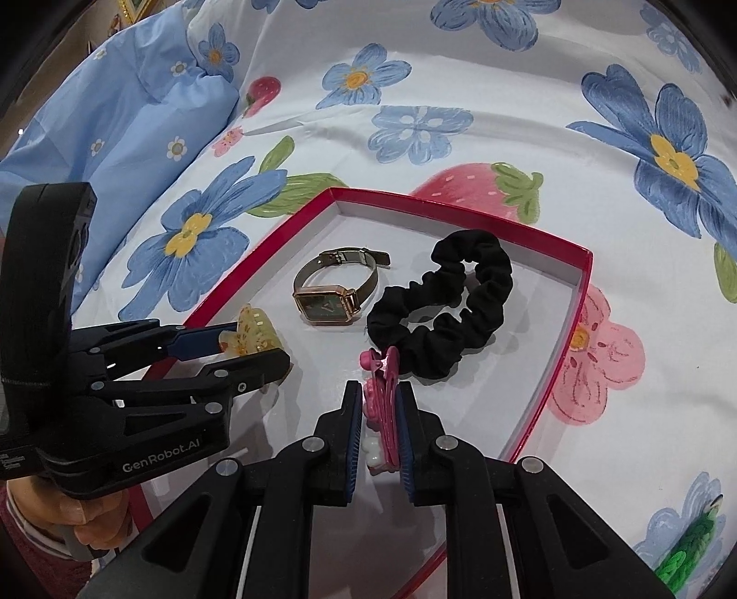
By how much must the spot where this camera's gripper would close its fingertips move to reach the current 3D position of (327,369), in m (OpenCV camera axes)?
(-0.028, -0.006, 0.028)

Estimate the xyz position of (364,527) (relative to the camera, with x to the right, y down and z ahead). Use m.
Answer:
(-0.004, 0.095, 0.101)

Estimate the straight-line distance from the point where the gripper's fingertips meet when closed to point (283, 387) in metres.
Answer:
0.06

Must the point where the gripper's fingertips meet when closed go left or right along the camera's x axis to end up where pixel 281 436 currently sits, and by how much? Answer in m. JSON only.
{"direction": "left", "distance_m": 0.052}

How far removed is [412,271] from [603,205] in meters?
0.16

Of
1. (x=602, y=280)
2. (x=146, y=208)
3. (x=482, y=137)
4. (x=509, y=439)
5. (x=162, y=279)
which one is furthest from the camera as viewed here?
(x=146, y=208)

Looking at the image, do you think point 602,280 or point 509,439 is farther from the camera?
point 602,280

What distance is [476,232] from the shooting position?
143 millimetres

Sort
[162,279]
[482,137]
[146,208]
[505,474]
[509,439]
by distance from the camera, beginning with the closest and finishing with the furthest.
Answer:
[505,474] → [509,439] → [482,137] → [162,279] → [146,208]

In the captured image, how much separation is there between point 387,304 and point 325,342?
0.04 m

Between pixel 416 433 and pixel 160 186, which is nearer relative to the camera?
pixel 416 433

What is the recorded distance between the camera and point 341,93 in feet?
1.03

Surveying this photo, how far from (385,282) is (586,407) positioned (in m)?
0.14

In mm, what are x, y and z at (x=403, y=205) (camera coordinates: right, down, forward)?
(21, -81, 195)

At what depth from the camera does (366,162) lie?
10.64 inches

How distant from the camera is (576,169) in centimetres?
17.1

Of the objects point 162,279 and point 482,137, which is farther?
point 162,279

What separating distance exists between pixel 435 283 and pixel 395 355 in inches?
1.76

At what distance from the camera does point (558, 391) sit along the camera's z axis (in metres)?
0.11

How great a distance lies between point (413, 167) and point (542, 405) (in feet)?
0.78

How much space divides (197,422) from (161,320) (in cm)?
20.9

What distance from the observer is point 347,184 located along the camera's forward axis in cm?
26.1

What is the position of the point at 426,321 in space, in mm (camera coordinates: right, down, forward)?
(28, 3, 150)

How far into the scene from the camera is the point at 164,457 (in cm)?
6.8

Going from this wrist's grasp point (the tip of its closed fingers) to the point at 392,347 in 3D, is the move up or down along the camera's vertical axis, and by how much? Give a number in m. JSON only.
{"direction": "up", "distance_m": 0.022}

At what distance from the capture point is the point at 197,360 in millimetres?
187

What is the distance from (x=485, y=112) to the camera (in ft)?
0.70
